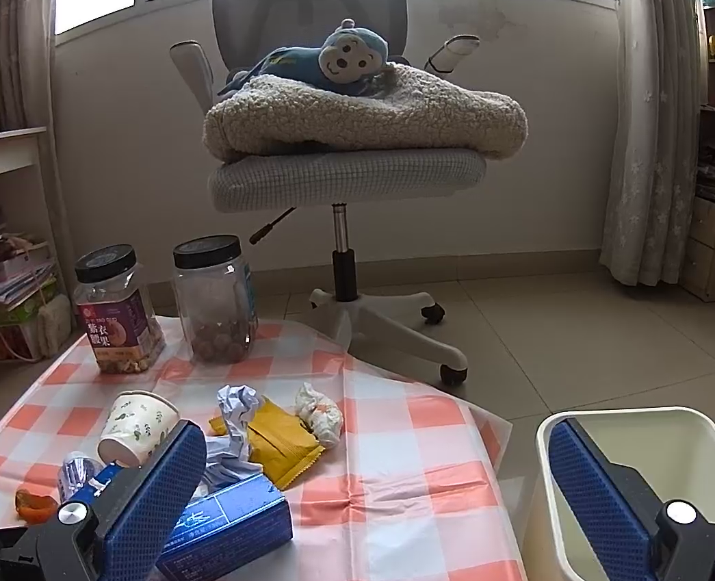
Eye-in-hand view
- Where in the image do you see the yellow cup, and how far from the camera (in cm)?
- Yellow cup not found
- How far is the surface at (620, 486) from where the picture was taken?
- 7.0 cm
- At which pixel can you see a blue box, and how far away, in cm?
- (226, 528), 24.4 cm
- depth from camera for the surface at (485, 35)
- 118.9 cm
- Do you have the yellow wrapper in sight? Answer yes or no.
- Yes
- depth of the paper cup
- 36.5 cm
